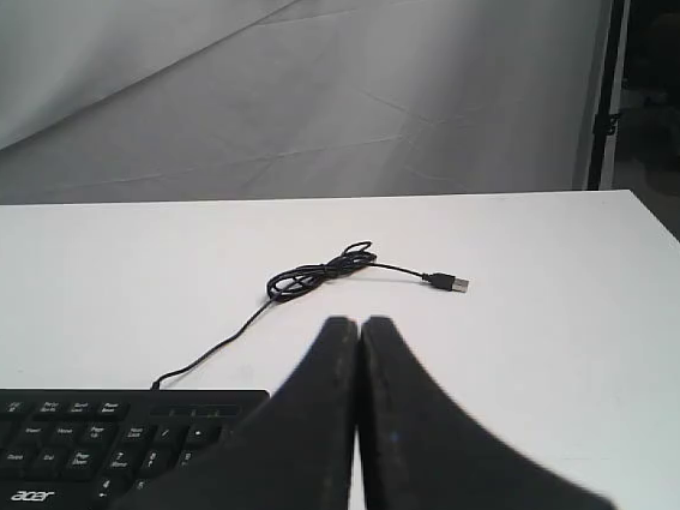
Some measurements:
(1) Depth reading at the point at <187, 268>?
Solution: 57.2 centimeters
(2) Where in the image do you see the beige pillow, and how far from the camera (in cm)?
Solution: Can't see any beige pillow
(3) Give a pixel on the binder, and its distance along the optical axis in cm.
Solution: Not found
(4) What is the Euclidean distance between the point at <175, 85> and the point at <482, 190>?
Solution: 61.2 centimeters
(5) black post visible?
Solution: Yes
